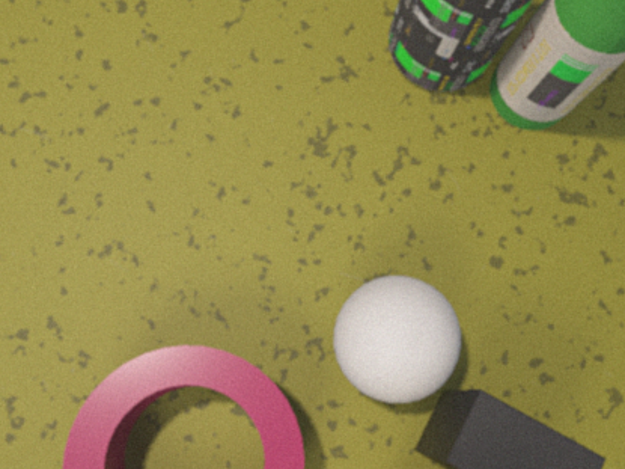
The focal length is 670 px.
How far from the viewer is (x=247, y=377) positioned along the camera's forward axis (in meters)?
0.330

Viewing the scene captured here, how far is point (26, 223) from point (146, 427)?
135 millimetres

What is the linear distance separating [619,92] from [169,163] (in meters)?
0.288

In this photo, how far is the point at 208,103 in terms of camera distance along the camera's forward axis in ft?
1.356

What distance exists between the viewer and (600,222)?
1.354 feet

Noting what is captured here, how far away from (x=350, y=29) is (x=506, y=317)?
0.203m

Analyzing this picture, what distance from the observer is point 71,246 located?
1.272ft

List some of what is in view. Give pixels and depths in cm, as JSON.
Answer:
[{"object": "bottle", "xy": [600, 11], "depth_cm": 30.8}, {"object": "box", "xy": [511, 456], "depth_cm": 30.8}, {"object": "ball", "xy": [396, 340], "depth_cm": 32.2}]

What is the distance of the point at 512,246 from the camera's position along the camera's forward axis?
405 mm

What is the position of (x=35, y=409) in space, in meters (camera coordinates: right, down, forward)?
(-0.151, 0.095, 0.366)

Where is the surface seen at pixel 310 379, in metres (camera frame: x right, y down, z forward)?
(-0.001, 0.082, 0.379)

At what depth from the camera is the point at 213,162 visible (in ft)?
1.328

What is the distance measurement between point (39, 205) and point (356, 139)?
0.621 ft

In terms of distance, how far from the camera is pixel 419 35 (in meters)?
0.377

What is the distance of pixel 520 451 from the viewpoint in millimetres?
308
